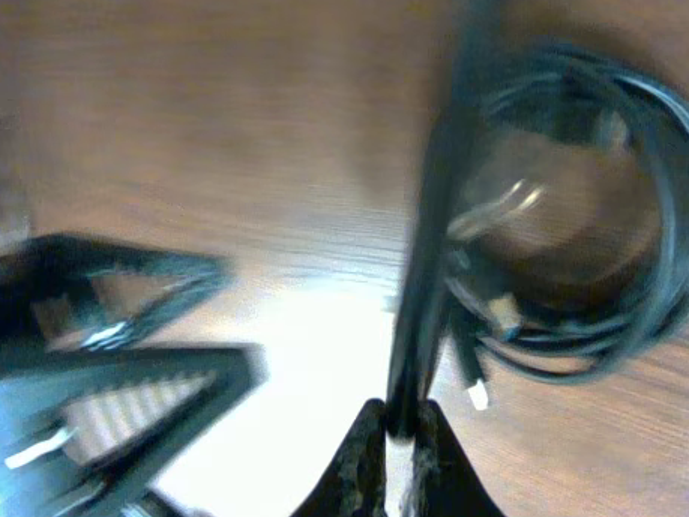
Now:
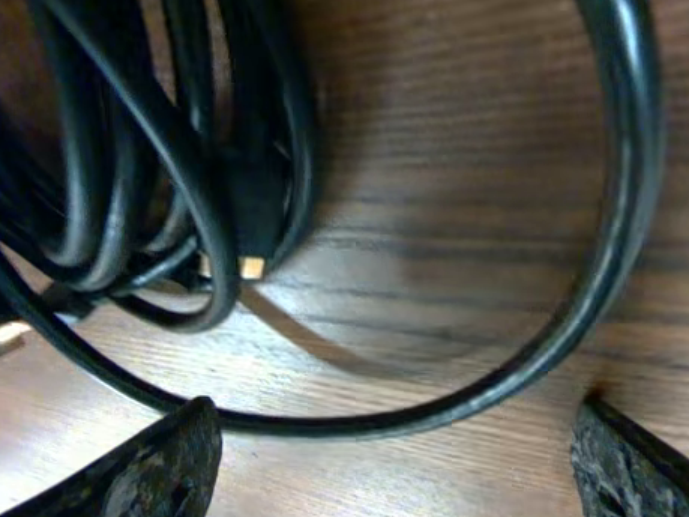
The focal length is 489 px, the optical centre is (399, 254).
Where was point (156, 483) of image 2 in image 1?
on the gripper
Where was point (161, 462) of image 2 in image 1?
on the gripper
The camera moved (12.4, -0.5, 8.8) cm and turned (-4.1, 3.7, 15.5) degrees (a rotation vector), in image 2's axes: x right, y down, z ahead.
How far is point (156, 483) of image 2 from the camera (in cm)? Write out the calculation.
In image 1: it moves with the camera, so can't triangulate
Depth by eye ≈ 6.9 cm
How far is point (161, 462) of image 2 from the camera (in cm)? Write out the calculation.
In image 1: it moves with the camera, so can't triangulate
Depth by eye ≈ 7.1 cm
